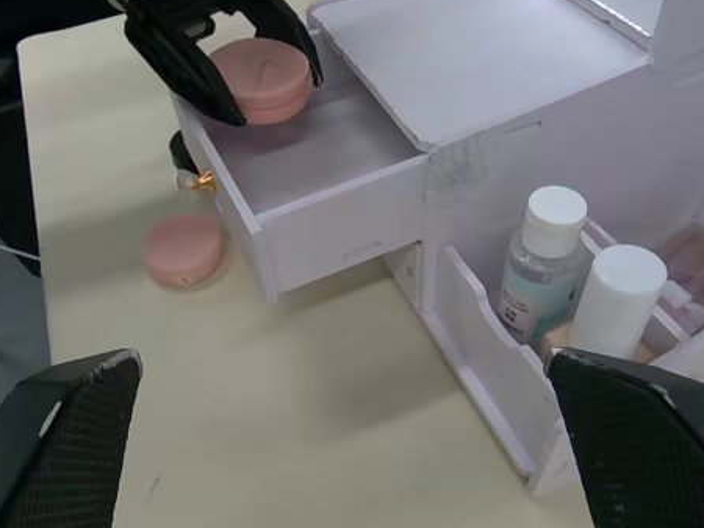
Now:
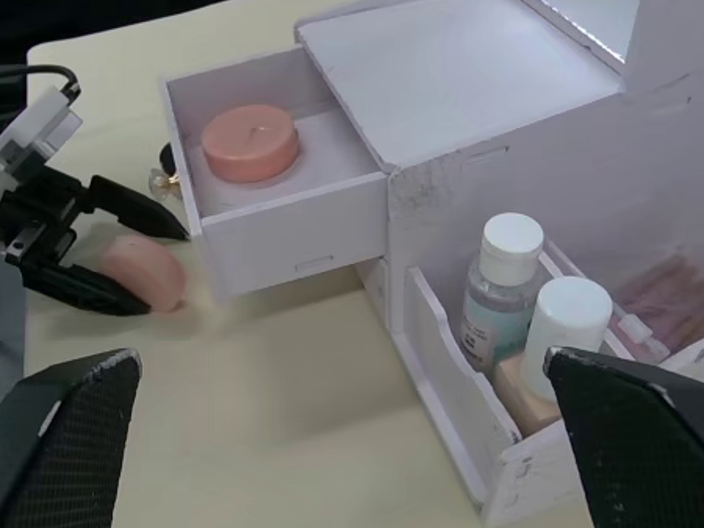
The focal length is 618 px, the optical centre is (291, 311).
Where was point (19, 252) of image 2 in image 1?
moved
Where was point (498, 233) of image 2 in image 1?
[542, 206]
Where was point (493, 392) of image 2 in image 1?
[541, 363]
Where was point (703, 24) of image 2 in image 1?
out of view
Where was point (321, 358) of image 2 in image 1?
[352, 340]
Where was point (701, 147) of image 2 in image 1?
out of view
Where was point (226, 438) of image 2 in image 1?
[265, 423]
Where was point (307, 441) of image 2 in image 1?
[347, 422]
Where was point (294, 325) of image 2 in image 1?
[322, 309]
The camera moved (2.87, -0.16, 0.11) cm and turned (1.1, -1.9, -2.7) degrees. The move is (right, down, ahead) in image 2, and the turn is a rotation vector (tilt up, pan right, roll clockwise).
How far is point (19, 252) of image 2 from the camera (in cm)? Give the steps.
Same point in image 1: it moved, so can't triangulate
Depth by eye ≈ 35.6 cm
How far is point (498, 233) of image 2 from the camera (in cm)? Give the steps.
Same point in image 1: (542, 206)
Lens distortion: small
Corrected for the turn = (542, 206) rotated by (-1.1, 1.9, 2.7) degrees = (570, 229)
Shift in x = 570 - 498 = 72 px
Pixels from centre = 570 - 291 = 279 px
Depth = (focal length × move right - pixels from centre × move ahead) / shift = (618 × 2.87 - 279 × 0.11) / 72 = (1773.66 - 30.69) / 72 = 1742.97 / 72 = 24.2 cm
